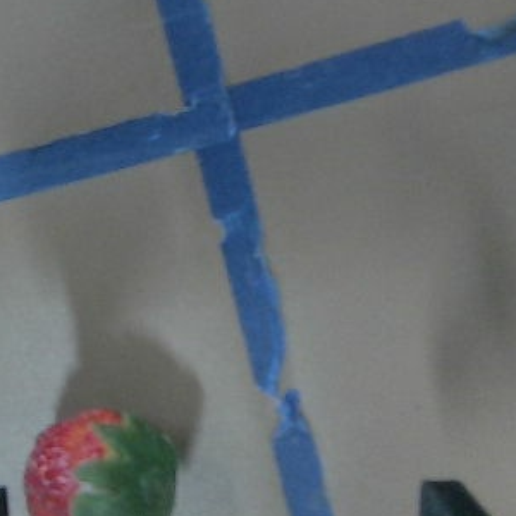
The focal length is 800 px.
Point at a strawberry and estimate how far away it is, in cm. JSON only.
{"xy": [100, 468], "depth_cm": 16.1}
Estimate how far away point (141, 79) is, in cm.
17.0
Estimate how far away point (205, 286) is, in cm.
17.6
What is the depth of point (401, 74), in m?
0.165
